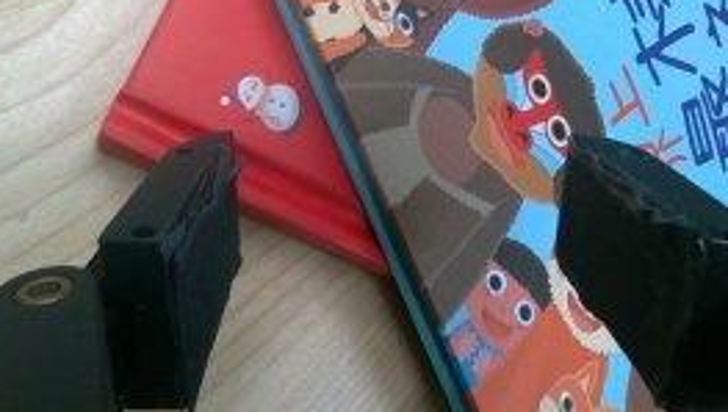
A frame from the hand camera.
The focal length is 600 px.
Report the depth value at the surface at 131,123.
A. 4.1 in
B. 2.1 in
A

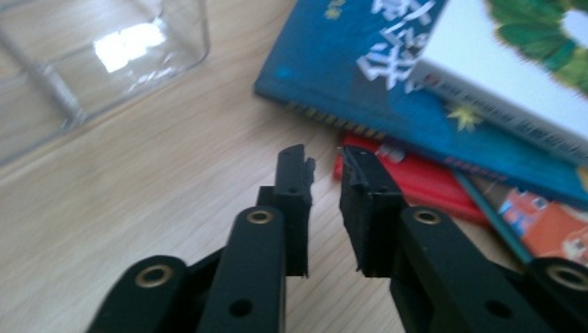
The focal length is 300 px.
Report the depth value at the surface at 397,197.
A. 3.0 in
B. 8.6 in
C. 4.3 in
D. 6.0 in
A

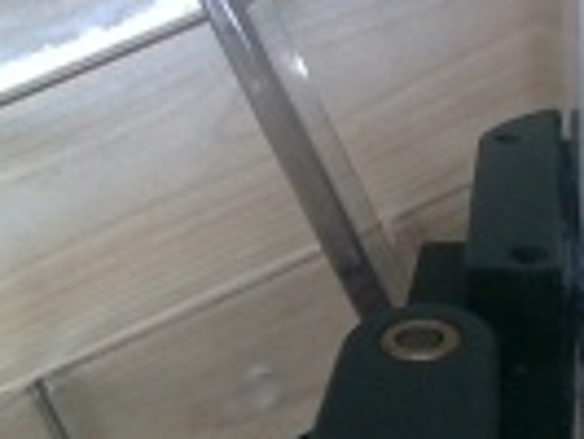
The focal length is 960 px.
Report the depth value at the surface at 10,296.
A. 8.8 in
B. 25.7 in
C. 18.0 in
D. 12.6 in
A

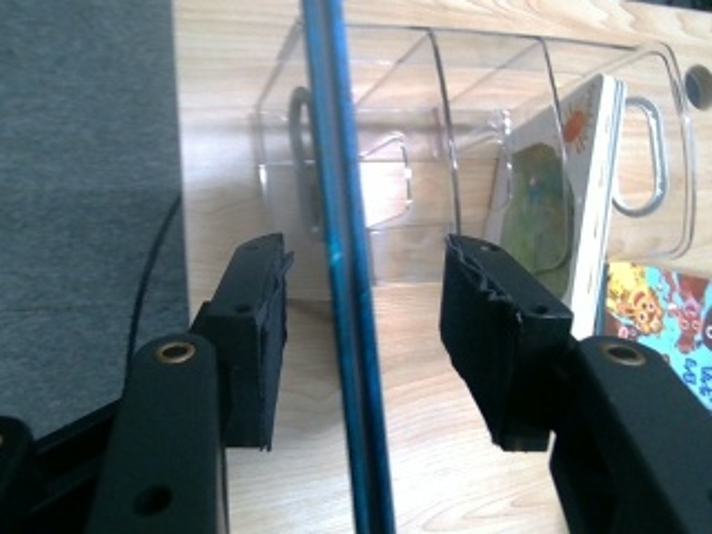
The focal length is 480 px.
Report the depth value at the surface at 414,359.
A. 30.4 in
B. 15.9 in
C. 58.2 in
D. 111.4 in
B

